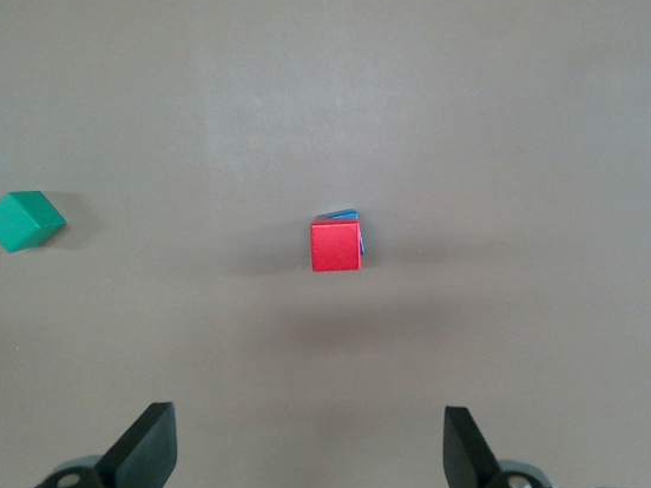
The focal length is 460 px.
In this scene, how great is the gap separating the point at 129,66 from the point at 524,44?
0.45m

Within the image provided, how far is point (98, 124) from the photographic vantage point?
1.758 ft

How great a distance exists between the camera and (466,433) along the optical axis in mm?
128

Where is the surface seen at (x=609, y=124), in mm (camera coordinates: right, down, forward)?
(335, -141, 523)

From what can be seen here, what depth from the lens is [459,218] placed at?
0.55 m

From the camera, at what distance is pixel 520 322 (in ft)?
1.85

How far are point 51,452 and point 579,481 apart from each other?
70.7 centimetres

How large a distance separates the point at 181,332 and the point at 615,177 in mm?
564

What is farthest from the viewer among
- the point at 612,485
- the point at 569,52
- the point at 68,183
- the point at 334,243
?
the point at 612,485

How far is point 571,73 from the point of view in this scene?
0.52 metres

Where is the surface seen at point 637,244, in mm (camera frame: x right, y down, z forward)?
(386, 1, 545)

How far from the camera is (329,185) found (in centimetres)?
54.2

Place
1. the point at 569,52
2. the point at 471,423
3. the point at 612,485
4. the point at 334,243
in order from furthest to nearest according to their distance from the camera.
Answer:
the point at 612,485 → the point at 569,52 → the point at 334,243 → the point at 471,423

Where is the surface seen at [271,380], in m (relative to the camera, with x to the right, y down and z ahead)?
(-0.068, 0.174, 0.583)

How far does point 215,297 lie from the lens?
1.861 ft

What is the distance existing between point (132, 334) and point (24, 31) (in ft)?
1.21

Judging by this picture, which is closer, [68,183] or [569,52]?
[569,52]

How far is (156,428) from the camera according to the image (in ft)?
0.45

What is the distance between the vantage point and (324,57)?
519 mm

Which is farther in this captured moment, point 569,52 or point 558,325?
point 558,325

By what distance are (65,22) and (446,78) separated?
17.01 inches

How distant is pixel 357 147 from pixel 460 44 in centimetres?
16.4
